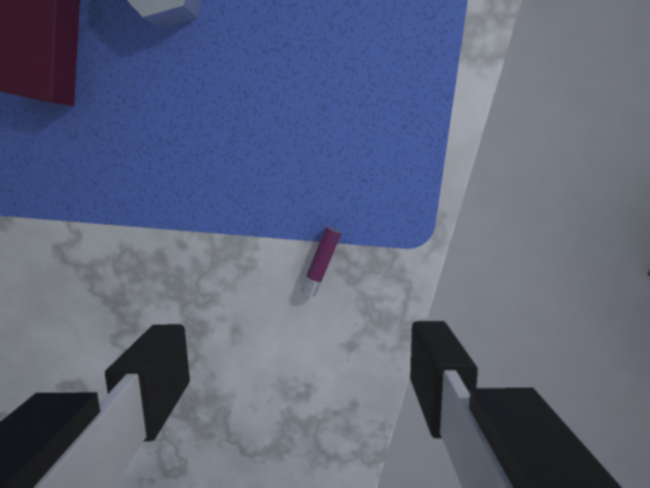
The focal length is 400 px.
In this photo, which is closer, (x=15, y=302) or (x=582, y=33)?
(x=15, y=302)

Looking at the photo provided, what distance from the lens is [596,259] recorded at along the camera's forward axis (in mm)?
1080

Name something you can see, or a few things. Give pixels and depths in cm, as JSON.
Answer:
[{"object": "battery", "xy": [321, 261], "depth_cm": 23.9}, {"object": "block", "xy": [40, 49], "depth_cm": 20.8}]

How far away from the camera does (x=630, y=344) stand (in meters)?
1.135

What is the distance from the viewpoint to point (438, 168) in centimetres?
23.4

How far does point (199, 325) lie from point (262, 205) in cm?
9.3

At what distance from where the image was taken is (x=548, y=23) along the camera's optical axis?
948 mm

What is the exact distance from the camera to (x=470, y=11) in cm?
21.4

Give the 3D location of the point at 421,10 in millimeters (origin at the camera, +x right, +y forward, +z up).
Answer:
(53, 214, 126)

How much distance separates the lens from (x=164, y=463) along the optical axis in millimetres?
292

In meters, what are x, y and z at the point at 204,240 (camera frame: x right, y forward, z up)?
(-0.076, 0.250, 0.002)

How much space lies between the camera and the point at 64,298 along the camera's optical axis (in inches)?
10.38

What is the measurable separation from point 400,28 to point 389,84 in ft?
0.096

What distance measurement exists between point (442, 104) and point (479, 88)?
0.87 inches

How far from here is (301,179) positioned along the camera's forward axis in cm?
23.8

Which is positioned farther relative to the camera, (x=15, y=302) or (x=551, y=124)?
(x=551, y=124)

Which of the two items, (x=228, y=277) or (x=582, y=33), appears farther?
(x=582, y=33)

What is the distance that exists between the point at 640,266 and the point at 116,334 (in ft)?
4.236
